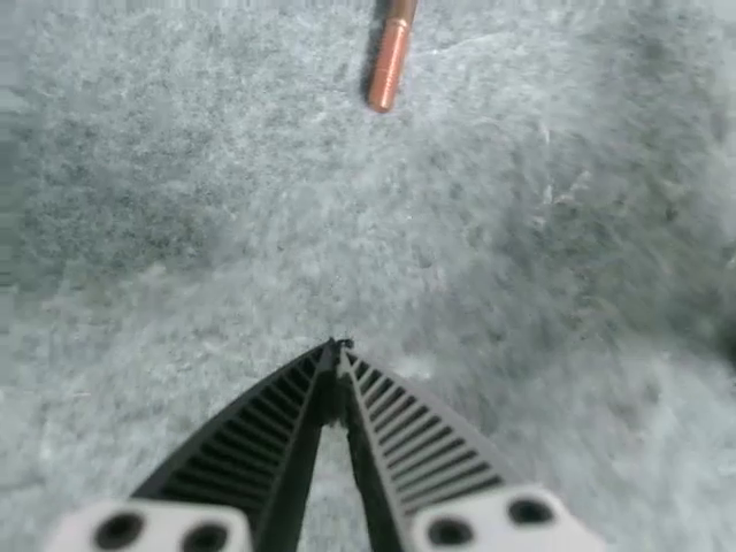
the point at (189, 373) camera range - 7 in
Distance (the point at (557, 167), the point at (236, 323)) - 5 in
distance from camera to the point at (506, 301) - 7 in
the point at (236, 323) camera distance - 7 in
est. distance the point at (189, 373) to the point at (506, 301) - 4 in
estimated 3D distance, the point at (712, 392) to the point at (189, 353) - 8 in
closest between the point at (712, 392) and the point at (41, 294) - the point at (41, 294)
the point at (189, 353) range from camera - 7 in
